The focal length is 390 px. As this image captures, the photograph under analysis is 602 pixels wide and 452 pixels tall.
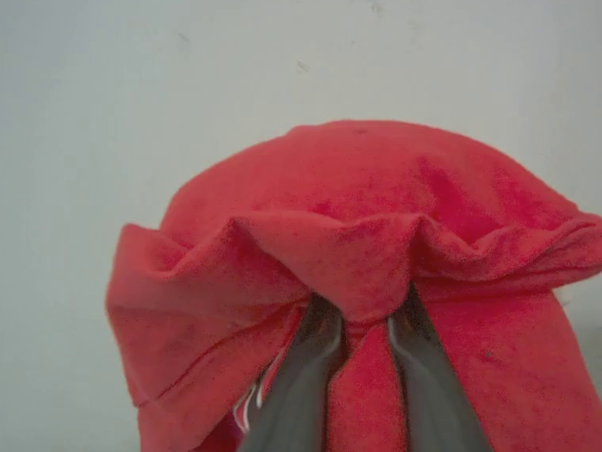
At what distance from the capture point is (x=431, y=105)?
500mm

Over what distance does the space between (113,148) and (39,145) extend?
0.066 m

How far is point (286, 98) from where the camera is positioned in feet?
1.526

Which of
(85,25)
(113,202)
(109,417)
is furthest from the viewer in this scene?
(109,417)

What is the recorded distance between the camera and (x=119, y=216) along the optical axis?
1.555 ft

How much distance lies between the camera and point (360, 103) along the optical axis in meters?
0.483

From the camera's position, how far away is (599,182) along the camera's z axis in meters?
0.594

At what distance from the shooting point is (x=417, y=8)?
0.457m

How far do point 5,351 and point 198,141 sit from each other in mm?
329

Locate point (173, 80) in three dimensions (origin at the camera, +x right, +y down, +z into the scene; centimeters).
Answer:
(-12.9, -15.0, 44.2)

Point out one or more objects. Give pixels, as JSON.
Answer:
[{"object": "red garment", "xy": [363, 220]}]

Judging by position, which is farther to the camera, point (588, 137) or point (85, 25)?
point (588, 137)

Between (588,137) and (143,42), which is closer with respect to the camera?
(143,42)

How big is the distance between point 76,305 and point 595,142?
0.779m

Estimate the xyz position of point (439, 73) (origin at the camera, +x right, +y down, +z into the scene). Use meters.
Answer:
(0.177, -0.196, 0.486)

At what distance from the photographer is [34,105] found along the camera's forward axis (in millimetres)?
429

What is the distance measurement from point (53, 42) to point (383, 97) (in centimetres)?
33.9

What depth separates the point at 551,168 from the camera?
569mm
